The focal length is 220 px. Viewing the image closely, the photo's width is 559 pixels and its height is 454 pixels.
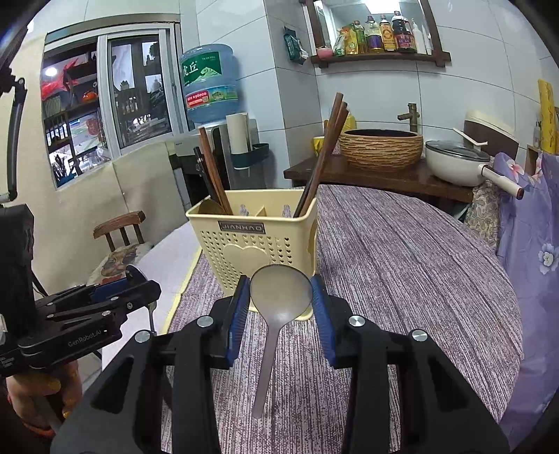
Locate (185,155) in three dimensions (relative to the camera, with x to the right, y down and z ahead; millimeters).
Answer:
(-449, -337, 924)

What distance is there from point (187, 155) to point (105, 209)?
1.531 feet

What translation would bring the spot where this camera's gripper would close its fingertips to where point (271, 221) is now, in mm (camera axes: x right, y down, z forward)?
(-8, -41, 64)

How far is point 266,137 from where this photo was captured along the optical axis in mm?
974

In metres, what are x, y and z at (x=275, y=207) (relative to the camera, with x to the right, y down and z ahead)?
(-0.004, -0.022, 0.265)

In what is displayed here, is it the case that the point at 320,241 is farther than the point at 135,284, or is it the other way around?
the point at 320,241

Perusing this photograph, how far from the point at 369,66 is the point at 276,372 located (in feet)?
4.23

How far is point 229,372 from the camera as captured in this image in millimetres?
205

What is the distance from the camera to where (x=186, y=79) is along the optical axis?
2.400ft

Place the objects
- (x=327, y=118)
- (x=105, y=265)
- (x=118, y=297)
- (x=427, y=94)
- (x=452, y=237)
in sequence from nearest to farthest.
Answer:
(x=118, y=297), (x=452, y=237), (x=105, y=265), (x=427, y=94), (x=327, y=118)

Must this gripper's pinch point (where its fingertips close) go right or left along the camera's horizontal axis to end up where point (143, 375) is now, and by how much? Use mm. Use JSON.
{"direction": "left", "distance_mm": 46}

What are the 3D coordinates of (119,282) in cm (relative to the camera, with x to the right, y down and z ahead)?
(-16.4, 5.8, 17.0)

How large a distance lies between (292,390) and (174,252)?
38.9 centimetres

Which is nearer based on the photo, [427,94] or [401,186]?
[401,186]

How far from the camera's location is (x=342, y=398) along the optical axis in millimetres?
161

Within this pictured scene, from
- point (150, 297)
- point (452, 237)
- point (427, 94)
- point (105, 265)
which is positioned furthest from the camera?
point (427, 94)

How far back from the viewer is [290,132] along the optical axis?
37.11 inches

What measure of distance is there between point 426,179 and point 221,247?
0.75 meters

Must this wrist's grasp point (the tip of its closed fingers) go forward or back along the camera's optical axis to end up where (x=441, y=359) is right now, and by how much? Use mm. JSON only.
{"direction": "back", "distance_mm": 81}

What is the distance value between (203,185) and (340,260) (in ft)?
2.84

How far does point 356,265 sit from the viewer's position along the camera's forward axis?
338 mm

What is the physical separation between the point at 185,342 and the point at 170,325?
266mm

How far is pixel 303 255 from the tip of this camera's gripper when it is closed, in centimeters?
8.3

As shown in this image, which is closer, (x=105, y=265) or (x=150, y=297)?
(x=150, y=297)

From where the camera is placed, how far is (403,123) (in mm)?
897

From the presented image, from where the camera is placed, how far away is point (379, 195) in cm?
56.7

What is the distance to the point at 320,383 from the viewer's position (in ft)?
0.60
